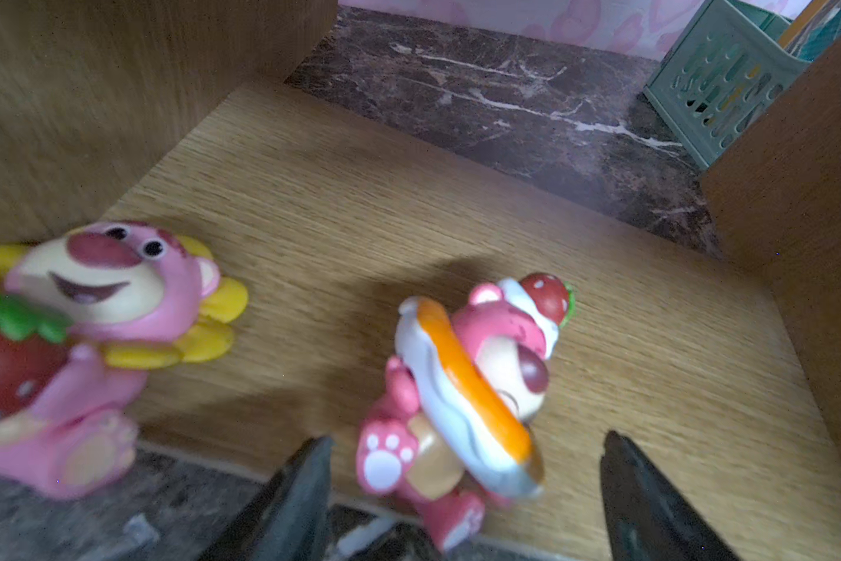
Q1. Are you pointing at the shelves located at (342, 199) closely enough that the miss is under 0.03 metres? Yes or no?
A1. No.

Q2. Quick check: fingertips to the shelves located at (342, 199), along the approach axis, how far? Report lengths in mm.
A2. Roughly 92 millimetres.

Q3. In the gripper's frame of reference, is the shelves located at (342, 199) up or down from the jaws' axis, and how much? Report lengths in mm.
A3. 24 millimetres up.

